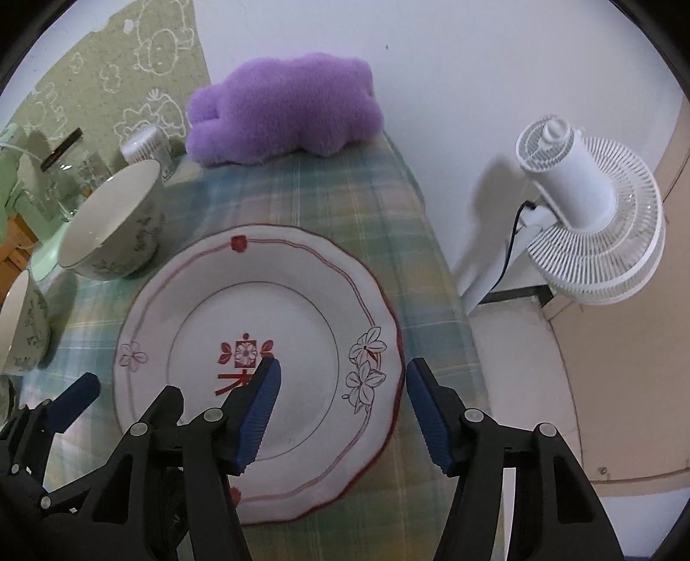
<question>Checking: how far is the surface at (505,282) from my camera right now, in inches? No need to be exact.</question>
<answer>Looks like 33 in.</answer>
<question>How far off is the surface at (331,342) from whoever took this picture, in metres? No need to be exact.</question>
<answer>Close to 0.15 m.</answer>
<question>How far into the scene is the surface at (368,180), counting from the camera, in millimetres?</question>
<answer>Looks like 233 mm.</answer>
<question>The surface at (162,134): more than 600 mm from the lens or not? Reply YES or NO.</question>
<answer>NO</answer>
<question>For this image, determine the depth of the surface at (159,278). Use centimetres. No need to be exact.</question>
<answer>About 15 cm.</answer>
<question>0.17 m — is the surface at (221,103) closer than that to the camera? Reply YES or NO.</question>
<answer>NO</answer>
